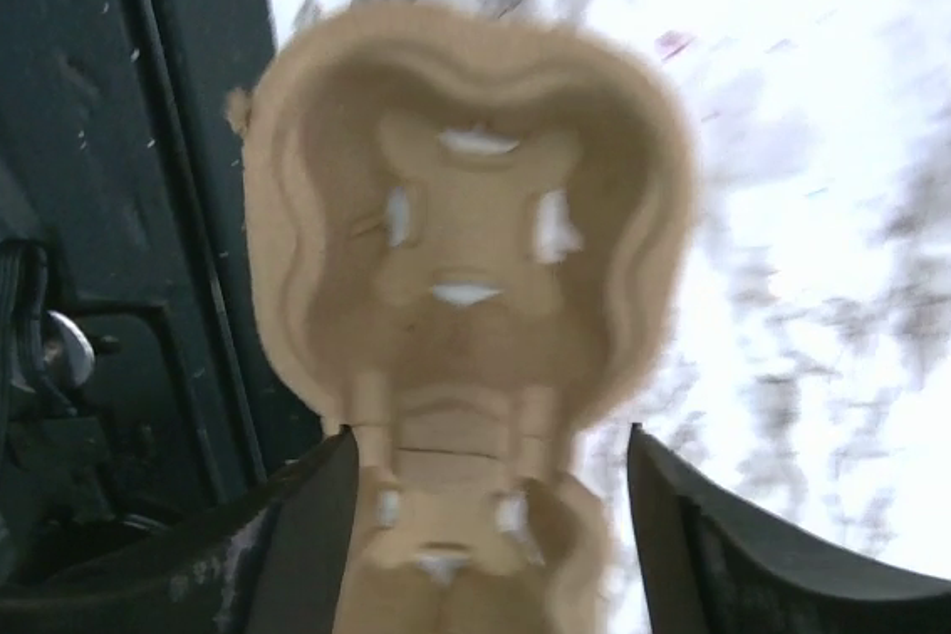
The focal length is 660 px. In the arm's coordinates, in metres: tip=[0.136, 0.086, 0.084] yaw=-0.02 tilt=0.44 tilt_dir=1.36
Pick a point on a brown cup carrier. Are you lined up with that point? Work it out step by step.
Brown cup carrier: at (418, 317)
Going straight down, the gripper lands at: (483, 371)
Error right in the image ≈ -0.019 m
Error up in the image ≈ 0.009 m
Image right, in the arm's axes = (cos(yaw), sin(yaw)) = (cos(-0.02), sin(-0.02)) = (1.000, -0.020)
Image up, in the arm's axes = (-sin(yaw), cos(yaw)) = (0.020, 1.000)
Move = error right × image right + error up × image up = -0.019 × (1.000, -0.020) + 0.009 × (0.020, 1.000) = (-0.019, 0.009) m
Target = tip + move = (0.136, 0.086) + (-0.019, 0.009) = (0.117, 0.095) m
Distance to move = √((-0.019)² + 0.009²) = 0.021 m
Lined up (within 0.02 m)? 0.021 ≥ 0.02, so no
